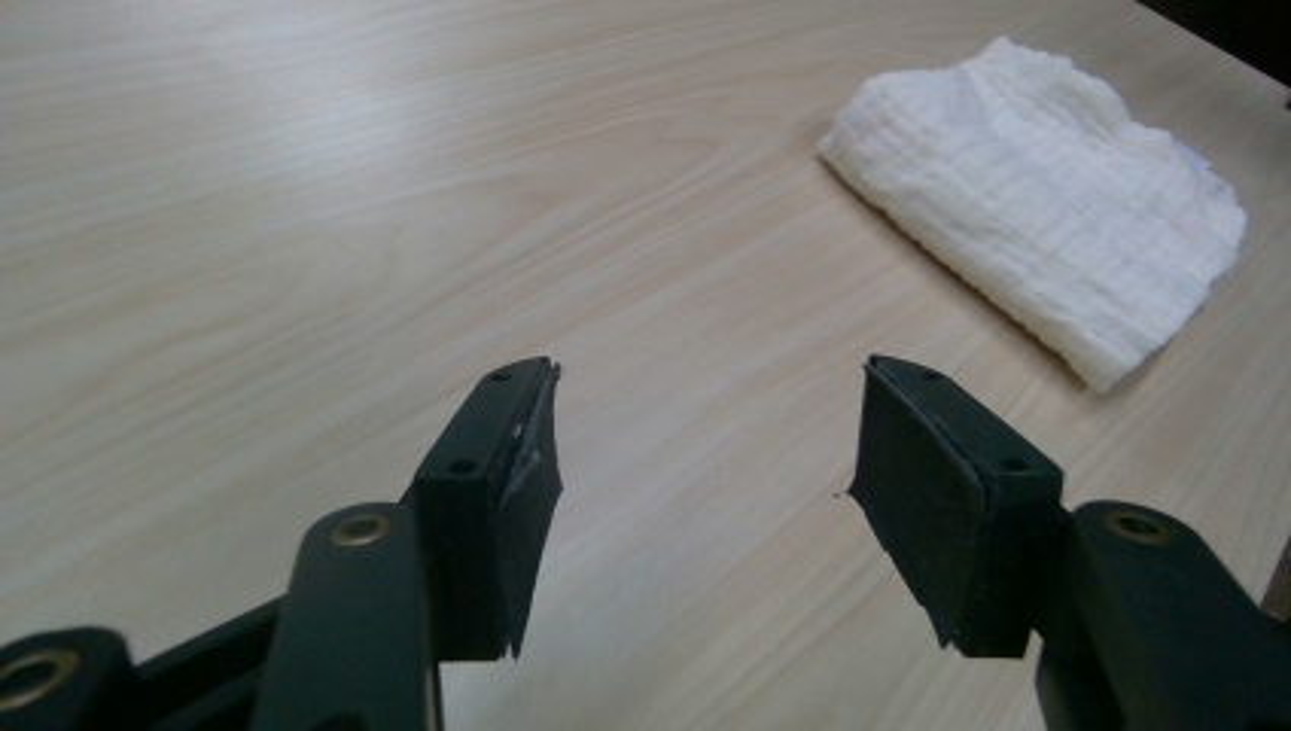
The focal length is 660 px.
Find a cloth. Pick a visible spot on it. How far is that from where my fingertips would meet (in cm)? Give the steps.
Where the fingertips would meet: pixel (702, 409), depth ≈ 11.4 cm
Cloth: pixel (1045, 208), depth ≈ 25.9 cm
Ahead = object depth - fingertip depth = 25.9 - 11.4 = 14.5 cm
Right of the fingertips ≈ 14.8 cm
Down from the fingertips ≈ -7.0 cm
Straight-line distance = √(ahead² + right² + down²) = √(14.5² + 14.8² + (-7.0)²) = 21.9 cm
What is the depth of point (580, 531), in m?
0.171
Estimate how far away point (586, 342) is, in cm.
20.5
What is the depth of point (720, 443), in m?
0.194
